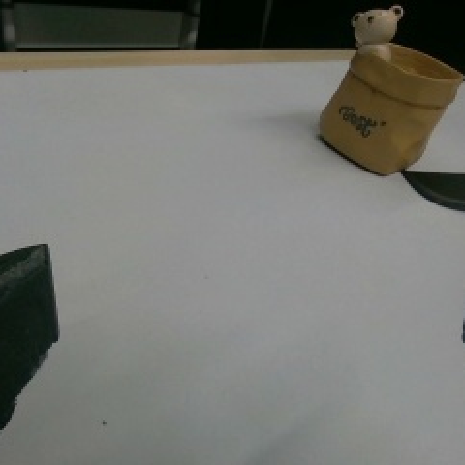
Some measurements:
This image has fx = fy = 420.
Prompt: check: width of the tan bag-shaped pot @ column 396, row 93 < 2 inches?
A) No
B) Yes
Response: A

